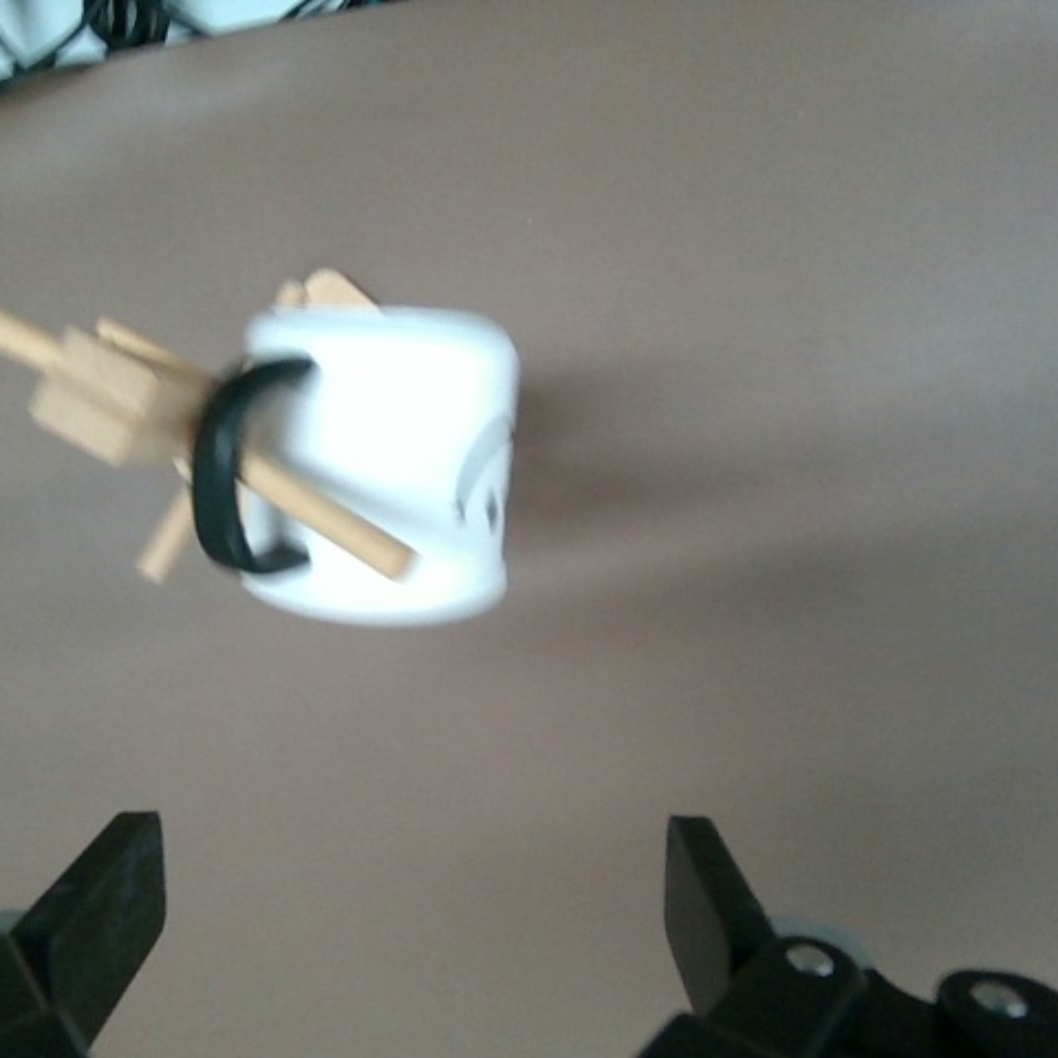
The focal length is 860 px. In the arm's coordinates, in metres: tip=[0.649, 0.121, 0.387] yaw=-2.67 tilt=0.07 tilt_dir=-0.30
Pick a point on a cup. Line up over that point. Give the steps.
Cup: at (389, 472)
Spot straight below the gripper: (485, 610)
Gap right in the picture ≈ -0.016 m
Gap up in the picture ≈ 0.078 m
Picture right, in the arm's axes = (cos(yaw), sin(yaw)) = (cos(-2.67), sin(-2.67)) = (-0.891, -0.454)
Picture up, in the arm's axes = (-sin(yaw), cos(yaw)) = (0.454, -0.891)
Move = gap right · picture right + gap up · picture up = -0.016 · (-0.891, -0.454) + 0.078 · (0.454, -0.891) = (0.050, -0.062) m
New position = tip + move = (0.649, 0.121) + (0.050, -0.062) = (0.699, 0.059) m
Length of the move = √(0.050² + (-0.062)²) = 0.080 m
Lined up already (within 0.02 m)? 0.080 ≥ 0.02, so no
